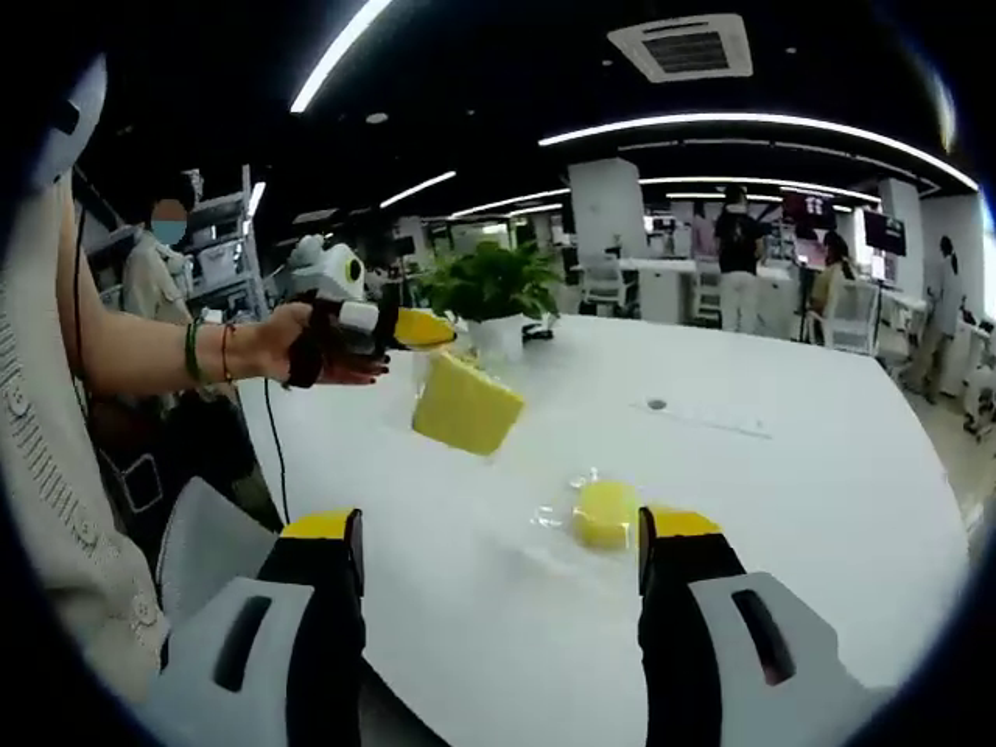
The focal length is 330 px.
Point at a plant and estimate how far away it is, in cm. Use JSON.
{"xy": [495, 280], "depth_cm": 77.2}
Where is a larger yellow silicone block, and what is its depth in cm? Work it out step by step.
Pixel: (464, 411)
Opposite edges: (424, 388), (509, 430)
Span in pixels = √((509 - 424)² + (430 - 388)²) = 95 px
Actual span ≈ 8.1 cm
Depth = focal length × actual span / span in pixels = 330 × 8.1 / 95 = 28.1 cm
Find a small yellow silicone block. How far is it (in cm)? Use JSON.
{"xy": [607, 509], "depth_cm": 31.8}
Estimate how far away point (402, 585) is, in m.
0.288
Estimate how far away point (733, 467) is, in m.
0.369
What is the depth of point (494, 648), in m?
0.214
